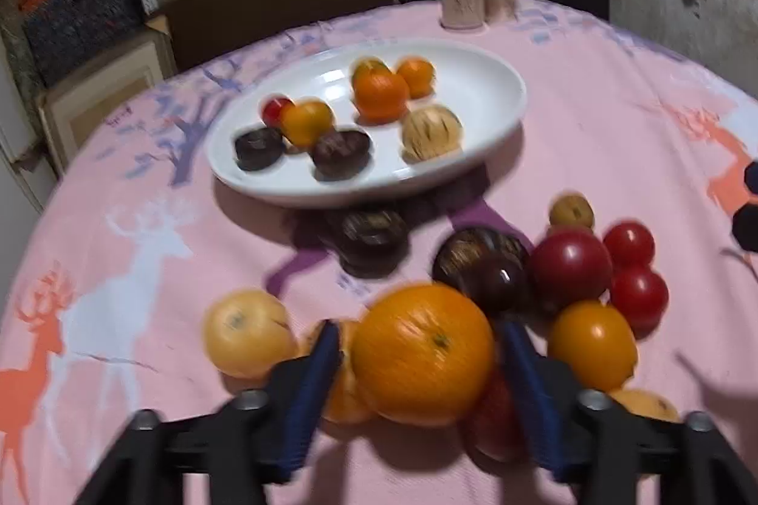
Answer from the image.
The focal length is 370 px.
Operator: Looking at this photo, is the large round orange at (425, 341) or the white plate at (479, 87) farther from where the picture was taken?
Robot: The white plate
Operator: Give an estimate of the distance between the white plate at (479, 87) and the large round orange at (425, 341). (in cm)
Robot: 27.1 cm
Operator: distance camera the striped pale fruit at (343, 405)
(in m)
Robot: 0.126 m
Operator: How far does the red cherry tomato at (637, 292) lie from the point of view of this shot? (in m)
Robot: 0.147 m
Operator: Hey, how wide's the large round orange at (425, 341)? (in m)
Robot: 0.042 m
